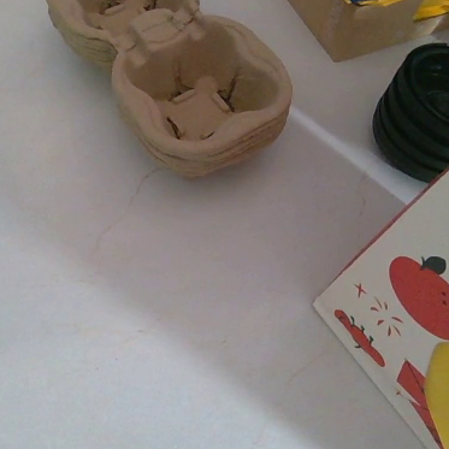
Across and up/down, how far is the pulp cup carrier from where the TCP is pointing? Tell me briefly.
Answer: Shift 1 cm left and 2 cm up.
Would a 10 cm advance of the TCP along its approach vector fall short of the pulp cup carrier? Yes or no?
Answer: yes
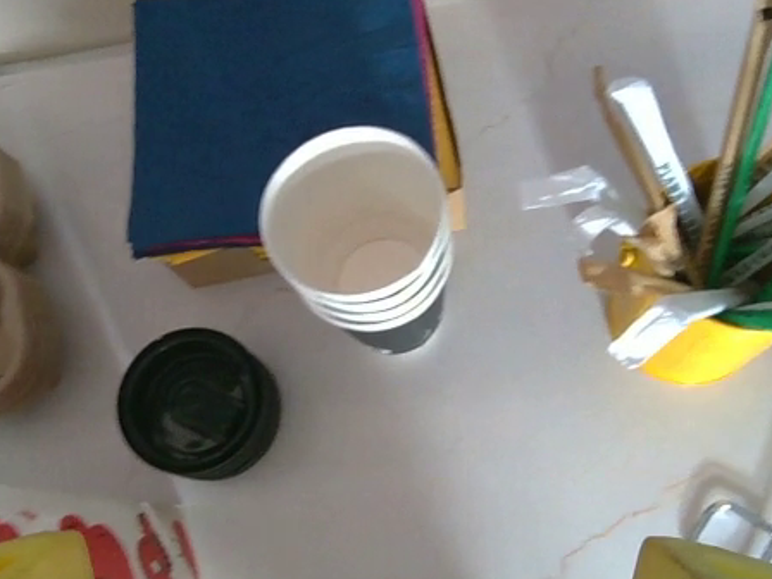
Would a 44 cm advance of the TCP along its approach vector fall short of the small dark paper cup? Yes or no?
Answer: no
